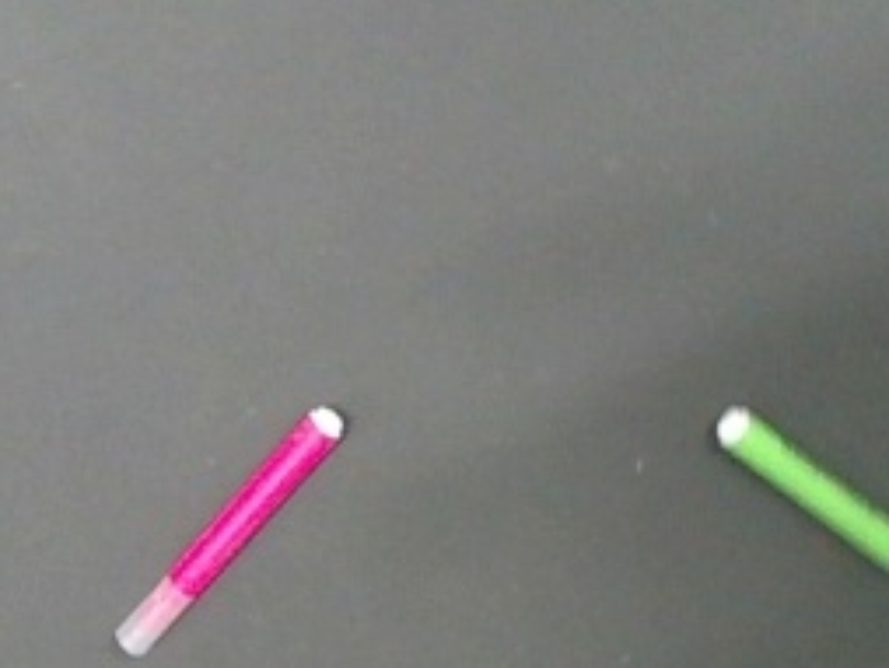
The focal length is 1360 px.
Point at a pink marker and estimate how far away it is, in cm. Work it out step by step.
Location: (316, 435)
Edges: (123, 648), (337, 412)
Size in pixels = √((337 - 123)² + (648 - 412)²) = 319 px
True size ≈ 13.8 cm
Distance = focal length · true size / size in pixels = 1360 · 13.8 / 319 = 58.8 cm
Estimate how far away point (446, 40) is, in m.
0.50
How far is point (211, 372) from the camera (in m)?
0.54
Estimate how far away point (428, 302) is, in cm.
53.5
